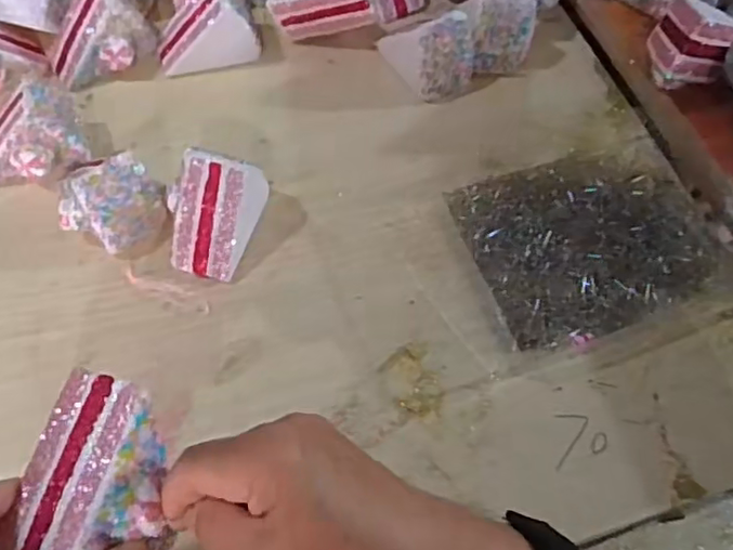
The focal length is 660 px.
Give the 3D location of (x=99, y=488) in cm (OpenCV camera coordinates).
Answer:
(-11.7, 9.4, 28.7)

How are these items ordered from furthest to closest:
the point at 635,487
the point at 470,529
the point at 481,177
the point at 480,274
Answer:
1. the point at 481,177
2. the point at 480,274
3. the point at 635,487
4. the point at 470,529

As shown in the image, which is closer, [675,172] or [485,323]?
[485,323]

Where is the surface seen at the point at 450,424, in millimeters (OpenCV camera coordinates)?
(58, 104, 461)

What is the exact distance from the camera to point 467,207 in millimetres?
532

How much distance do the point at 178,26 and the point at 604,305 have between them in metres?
0.448

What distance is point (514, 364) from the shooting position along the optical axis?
0.482 m

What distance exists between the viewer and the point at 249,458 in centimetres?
26.7

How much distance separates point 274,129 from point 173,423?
0.269m

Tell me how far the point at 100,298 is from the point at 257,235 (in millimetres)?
127

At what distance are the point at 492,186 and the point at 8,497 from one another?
0.407 meters

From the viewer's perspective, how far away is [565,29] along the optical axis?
26.63 inches

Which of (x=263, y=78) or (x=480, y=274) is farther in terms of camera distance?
(x=263, y=78)

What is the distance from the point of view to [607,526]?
0.440 meters

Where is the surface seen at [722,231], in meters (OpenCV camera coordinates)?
(0.288, -0.035, 0.544)

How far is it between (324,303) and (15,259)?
24.4 cm

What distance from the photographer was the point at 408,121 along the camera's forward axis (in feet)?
1.949

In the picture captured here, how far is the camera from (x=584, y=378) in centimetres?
48.4

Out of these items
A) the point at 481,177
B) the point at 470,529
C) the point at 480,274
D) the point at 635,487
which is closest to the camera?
the point at 470,529

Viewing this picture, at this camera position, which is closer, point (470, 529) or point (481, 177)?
point (470, 529)

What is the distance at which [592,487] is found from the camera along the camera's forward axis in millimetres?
451

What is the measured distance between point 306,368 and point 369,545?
226 millimetres

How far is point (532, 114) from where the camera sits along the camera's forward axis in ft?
2.023
